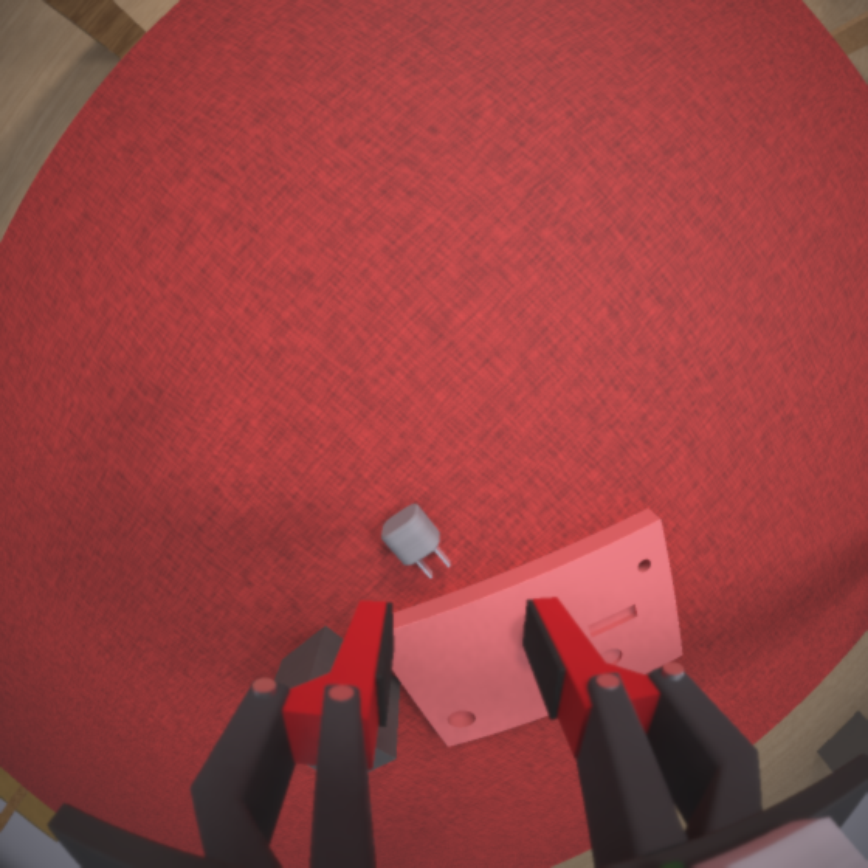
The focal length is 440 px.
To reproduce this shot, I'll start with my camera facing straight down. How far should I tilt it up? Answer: 13 deg
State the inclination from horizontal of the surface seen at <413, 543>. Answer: 2 deg
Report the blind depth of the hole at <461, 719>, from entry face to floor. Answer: 0.3 inches
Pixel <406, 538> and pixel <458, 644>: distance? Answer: 3.3 inches
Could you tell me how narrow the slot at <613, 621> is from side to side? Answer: 0.5 inches
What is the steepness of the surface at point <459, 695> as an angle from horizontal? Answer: 0 deg
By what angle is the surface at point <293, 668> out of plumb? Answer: 0 deg
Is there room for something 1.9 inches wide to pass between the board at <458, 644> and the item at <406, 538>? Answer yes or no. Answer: no
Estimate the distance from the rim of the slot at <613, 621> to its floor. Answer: 0.2 inches
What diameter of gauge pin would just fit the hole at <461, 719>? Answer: 0.8 inches
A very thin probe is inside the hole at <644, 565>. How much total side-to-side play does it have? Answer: 0.4 inches
